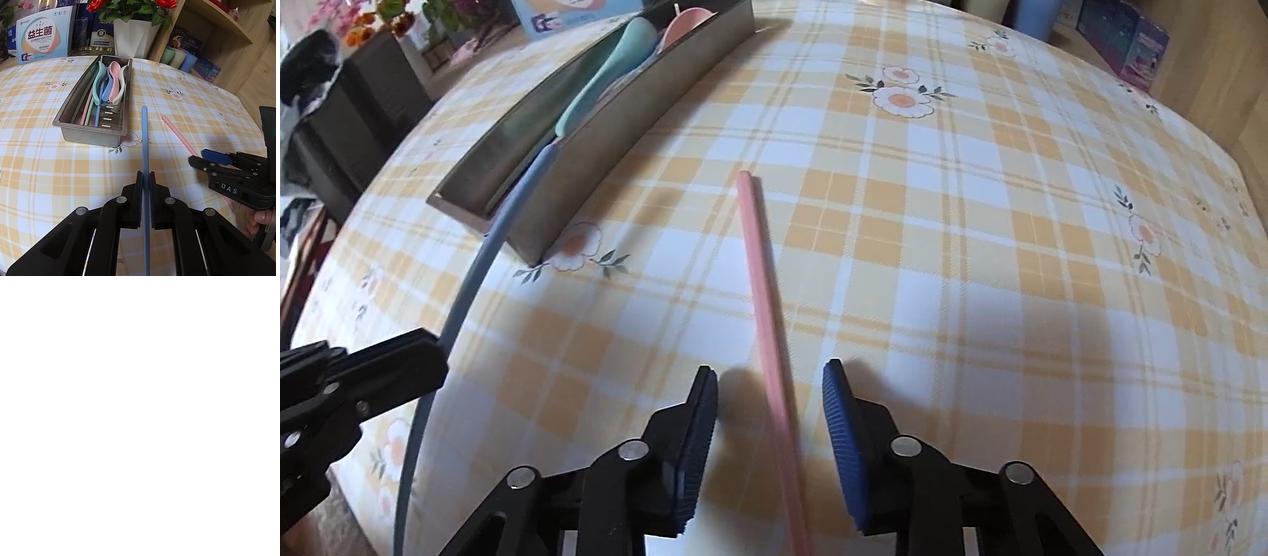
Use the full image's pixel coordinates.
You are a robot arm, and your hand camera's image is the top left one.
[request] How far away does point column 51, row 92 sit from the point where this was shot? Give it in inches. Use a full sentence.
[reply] The distance from the camera to point column 51, row 92 is 8.9 inches.
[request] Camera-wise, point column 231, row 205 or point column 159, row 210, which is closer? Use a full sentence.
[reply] Between point column 159, row 210 and point column 231, row 205, the nearer to the camera turns out to be point column 159, row 210.
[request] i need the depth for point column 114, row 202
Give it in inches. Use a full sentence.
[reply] Seen from the camera, point column 114, row 202 lies at a depth of 2.9 inches.
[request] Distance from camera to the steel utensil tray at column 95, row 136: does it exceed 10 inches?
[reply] Nope.
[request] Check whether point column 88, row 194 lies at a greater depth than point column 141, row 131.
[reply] Nope.
